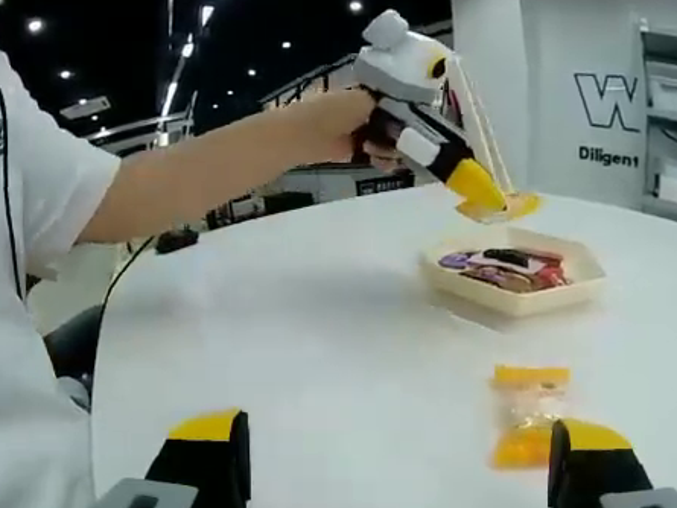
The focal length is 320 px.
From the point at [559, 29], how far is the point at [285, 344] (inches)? 117.4
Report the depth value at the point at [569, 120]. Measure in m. 1.887
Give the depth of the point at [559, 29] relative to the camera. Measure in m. 1.667
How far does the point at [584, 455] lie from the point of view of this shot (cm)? 6.1
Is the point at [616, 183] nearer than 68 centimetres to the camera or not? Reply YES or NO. NO
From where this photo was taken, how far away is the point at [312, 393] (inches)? 7.7
